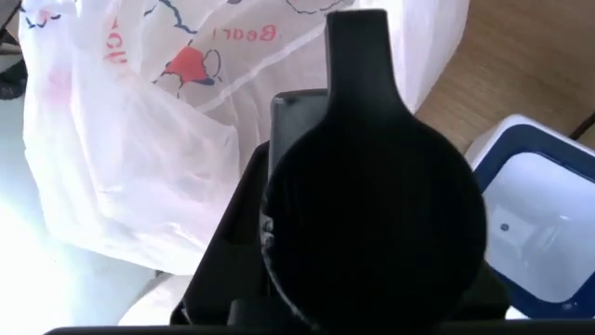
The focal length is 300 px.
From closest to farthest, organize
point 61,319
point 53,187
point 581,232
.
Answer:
point 581,232 → point 53,187 → point 61,319

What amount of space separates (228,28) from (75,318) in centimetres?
145.6

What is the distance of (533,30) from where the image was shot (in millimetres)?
240

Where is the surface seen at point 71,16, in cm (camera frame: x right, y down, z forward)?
(-12.7, -8.4, 17.1)

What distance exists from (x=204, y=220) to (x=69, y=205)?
0.278ft

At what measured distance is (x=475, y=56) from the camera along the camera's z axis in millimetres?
248

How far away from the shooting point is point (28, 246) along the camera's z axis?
4.368 feet

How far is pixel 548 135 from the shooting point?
0.161 metres

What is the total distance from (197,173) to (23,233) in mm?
1618

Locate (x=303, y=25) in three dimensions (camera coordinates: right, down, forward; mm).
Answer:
(7, -135, 294)

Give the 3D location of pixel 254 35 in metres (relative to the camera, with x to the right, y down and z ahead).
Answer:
(-0.042, -0.128, 0.301)

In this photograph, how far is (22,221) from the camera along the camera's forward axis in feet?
4.483

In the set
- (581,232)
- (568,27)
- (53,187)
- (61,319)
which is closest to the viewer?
(581,232)

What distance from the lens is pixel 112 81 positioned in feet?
0.718

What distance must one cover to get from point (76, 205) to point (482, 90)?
0.306m

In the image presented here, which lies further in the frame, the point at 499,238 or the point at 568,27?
the point at 568,27

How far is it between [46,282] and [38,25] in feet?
5.082

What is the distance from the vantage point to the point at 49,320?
4.094 ft

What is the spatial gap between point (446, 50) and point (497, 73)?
55 millimetres

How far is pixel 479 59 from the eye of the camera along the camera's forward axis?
0.809ft

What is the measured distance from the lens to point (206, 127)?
275 mm

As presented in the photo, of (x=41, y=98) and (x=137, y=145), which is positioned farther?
(x=137, y=145)
